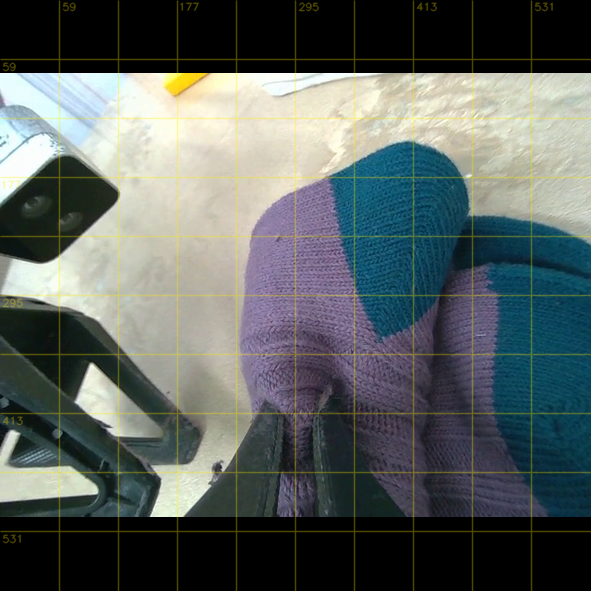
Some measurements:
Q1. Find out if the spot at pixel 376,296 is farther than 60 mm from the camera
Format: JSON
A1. {"answer": true}

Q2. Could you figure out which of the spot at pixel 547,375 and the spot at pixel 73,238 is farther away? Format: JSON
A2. {"answer": "spot at pixel 73,238"}

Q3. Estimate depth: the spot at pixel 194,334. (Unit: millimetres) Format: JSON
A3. {"answer_mm": 187}

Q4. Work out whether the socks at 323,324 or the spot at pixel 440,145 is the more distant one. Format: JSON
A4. {"answer": "spot at pixel 440,145"}

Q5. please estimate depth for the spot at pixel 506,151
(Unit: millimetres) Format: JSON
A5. {"answer_mm": 126}

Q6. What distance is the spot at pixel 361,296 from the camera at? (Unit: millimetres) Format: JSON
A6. {"answer_mm": 86}

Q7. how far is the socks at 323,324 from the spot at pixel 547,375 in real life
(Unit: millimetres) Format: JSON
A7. {"answer_mm": 52}

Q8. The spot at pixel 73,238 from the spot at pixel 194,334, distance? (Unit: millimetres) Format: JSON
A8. {"answer_mm": 72}

